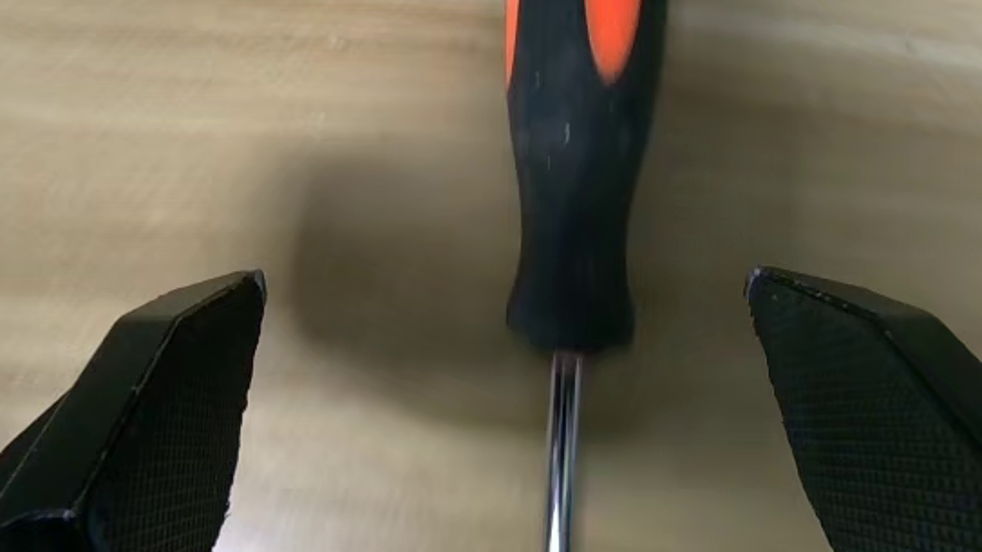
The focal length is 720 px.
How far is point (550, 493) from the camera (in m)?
0.112
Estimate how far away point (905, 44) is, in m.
0.129
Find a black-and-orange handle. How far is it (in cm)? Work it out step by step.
Position in the image: (583, 64)
Endpoints: (507, 75), (659, 75)
Apparent span = 659 - 507 = 152 px
True span ≈ 2.3 cm
Depth = focal length * true span / apparent span = 720 * 2.3 / 152 = 10.9 cm
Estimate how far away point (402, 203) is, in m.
0.118
